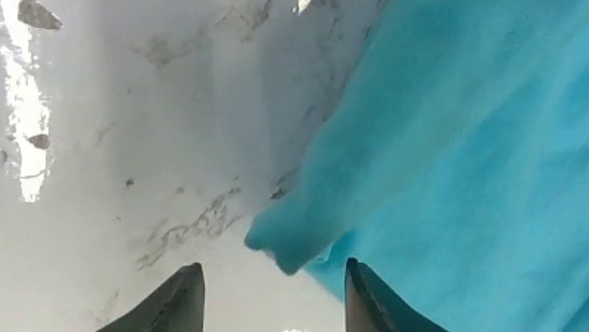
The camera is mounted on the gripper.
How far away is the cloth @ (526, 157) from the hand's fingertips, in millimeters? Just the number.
92

